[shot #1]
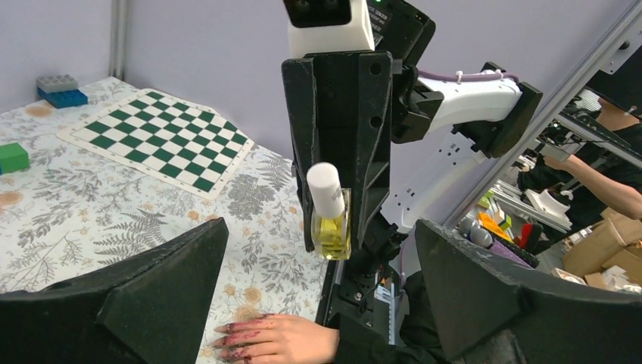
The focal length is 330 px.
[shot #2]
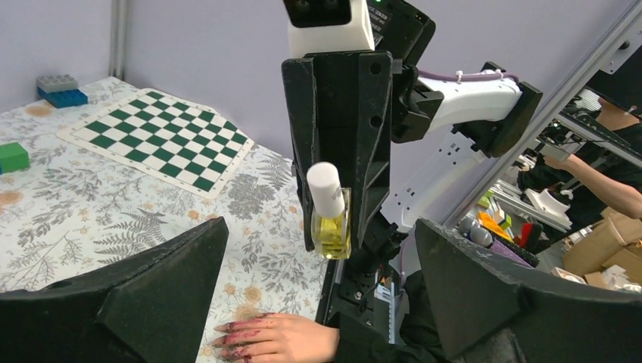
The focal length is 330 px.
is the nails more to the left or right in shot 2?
left
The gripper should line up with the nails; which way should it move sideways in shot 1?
left
